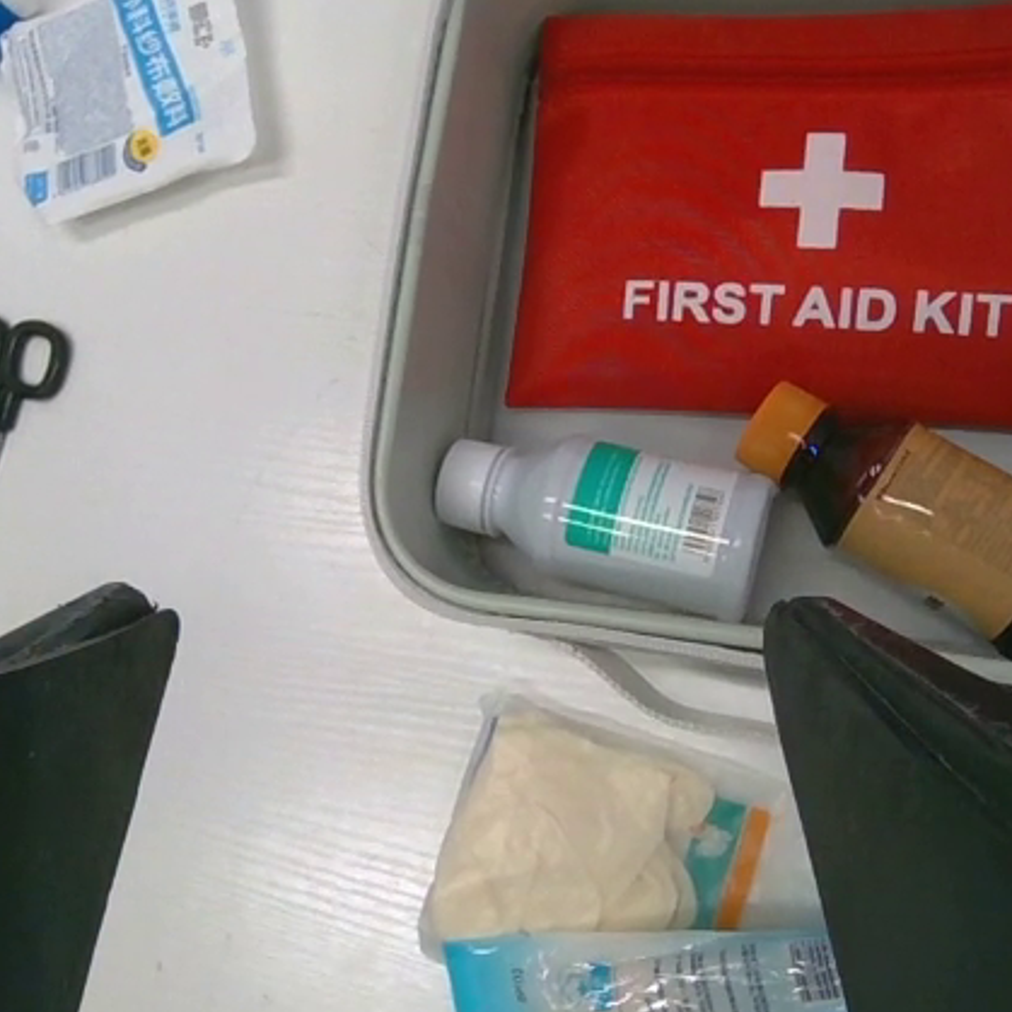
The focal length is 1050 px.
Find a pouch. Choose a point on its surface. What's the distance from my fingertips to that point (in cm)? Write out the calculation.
Where the fingertips would meet: pixel (465, 611), depth ≈ 14.9 cm
Pouch: pixel (834, 216), depth ≈ 31.8 cm
Ahead = object depth - fingertip depth = 31.8 - 14.9 = 16.9 cm
Right of the fingertips ≈ 11.0 cm
Down from the fingertips ≈ -10.0 cm
Total distance = √(ahead² + right² + down²) = √(16.9² + 11.0² + (-10.0)²) = 22.5 cm
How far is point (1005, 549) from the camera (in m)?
0.281
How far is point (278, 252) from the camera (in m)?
0.411
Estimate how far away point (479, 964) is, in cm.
33.7
